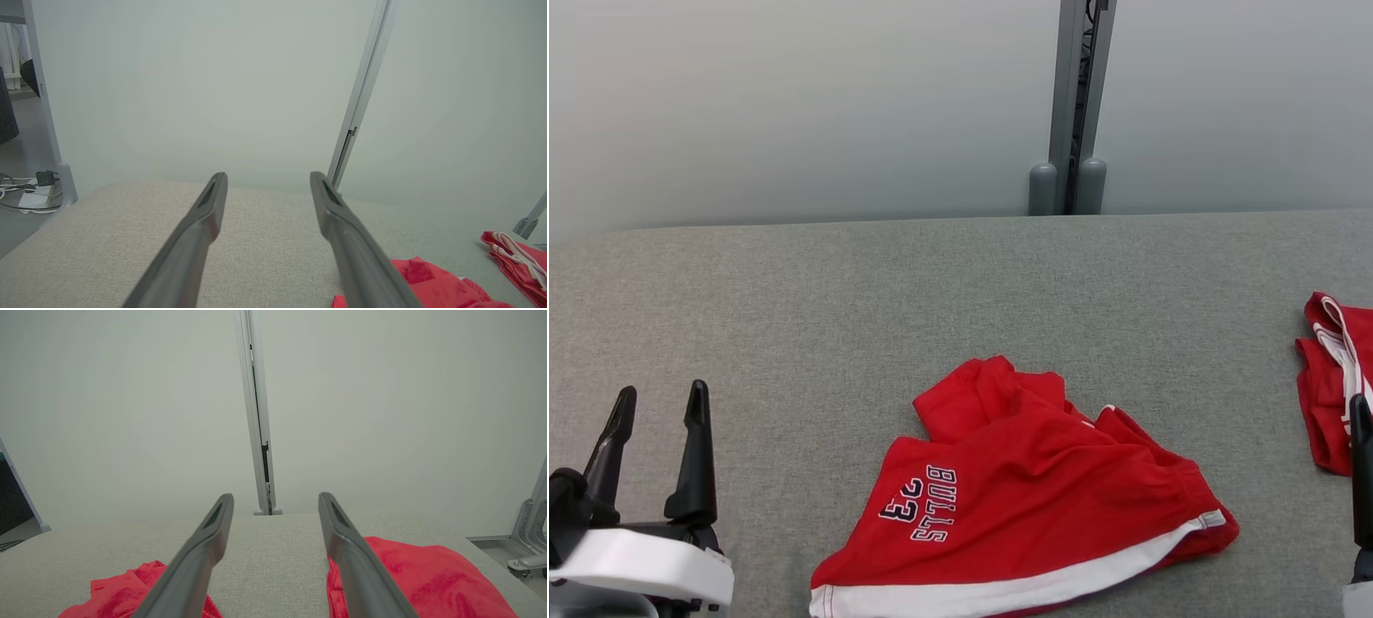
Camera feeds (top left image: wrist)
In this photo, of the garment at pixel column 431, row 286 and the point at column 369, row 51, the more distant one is the point at column 369, row 51.
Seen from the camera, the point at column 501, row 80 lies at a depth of 69.2 cm.
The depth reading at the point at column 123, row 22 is 56.8 cm.
